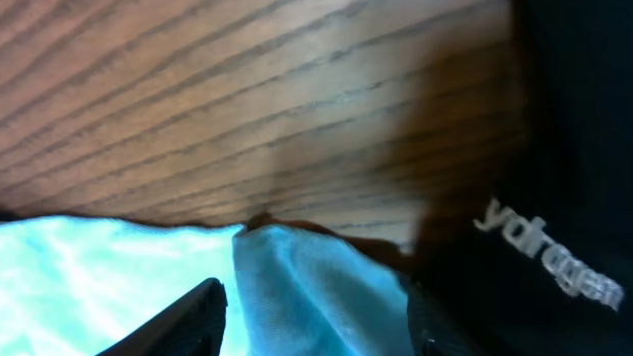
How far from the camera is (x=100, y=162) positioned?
0.401 feet

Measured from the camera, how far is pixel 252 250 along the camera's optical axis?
11.5 centimetres

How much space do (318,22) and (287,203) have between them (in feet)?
0.182

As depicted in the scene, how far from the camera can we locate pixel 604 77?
0.068m

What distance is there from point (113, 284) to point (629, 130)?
0.596 feet

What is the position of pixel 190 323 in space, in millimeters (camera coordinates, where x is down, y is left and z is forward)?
(31, 27, 70)

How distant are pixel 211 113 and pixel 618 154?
0.104m

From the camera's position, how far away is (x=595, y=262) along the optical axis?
7.0cm

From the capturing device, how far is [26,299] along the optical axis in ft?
0.533

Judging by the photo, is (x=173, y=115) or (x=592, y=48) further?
(x=173, y=115)

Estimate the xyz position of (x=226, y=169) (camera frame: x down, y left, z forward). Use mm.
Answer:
(-3, 30, 110)

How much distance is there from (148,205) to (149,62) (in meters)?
0.052

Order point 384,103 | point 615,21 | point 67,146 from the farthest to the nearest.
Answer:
point 67,146
point 384,103
point 615,21

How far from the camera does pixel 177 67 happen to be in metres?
0.102

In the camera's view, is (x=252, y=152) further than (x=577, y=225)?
Yes

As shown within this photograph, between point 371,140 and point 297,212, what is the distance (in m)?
0.035

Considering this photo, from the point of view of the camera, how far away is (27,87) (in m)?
0.118

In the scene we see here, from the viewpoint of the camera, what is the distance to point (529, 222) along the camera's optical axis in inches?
3.06

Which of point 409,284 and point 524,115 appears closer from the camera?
point 524,115

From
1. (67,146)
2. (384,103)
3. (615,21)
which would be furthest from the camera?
(67,146)

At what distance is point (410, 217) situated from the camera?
101mm

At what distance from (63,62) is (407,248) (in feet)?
0.430

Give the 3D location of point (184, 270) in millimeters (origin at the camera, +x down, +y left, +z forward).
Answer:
(37, 53, 131)
